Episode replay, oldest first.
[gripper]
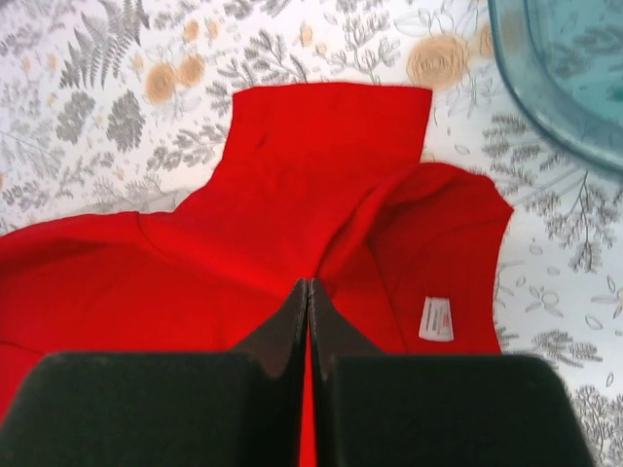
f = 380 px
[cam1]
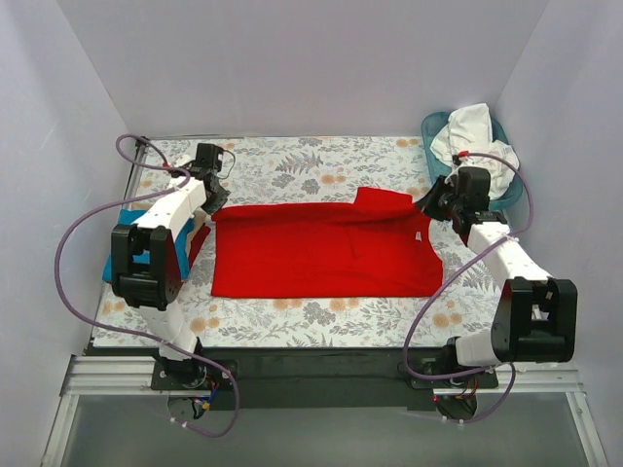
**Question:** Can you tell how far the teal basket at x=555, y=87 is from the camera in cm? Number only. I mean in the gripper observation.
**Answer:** 22.3

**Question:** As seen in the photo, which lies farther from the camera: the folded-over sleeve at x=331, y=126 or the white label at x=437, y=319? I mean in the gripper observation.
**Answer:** folded-over sleeve

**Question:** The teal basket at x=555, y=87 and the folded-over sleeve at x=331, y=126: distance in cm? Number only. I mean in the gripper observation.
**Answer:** 14.4

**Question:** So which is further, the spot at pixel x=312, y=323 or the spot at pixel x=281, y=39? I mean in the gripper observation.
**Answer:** spot at pixel x=281, y=39

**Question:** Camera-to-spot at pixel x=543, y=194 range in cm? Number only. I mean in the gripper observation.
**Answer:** 22.5

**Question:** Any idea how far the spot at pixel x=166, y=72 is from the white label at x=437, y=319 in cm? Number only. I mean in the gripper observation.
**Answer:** 33.1

